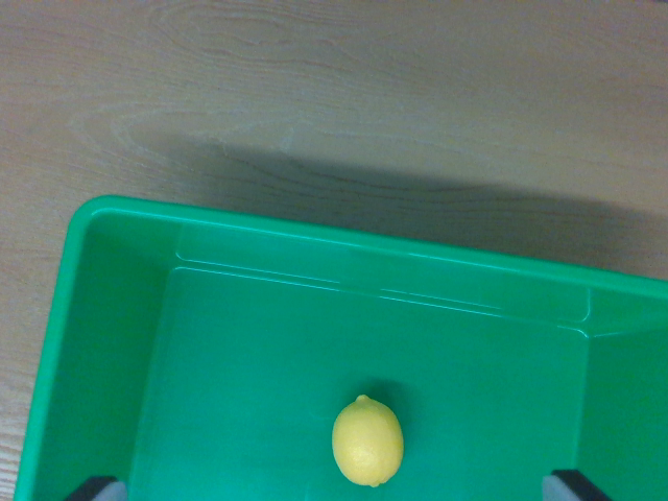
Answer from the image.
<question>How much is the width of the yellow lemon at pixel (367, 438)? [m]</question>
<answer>0.057 meters</answer>
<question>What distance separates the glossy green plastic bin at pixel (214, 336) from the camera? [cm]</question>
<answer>51.8 centimeters</answer>
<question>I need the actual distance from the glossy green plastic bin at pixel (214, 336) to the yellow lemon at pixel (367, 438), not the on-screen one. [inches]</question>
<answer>5.9 inches</answer>
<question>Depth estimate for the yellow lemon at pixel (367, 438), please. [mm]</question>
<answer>459 millimeters</answer>
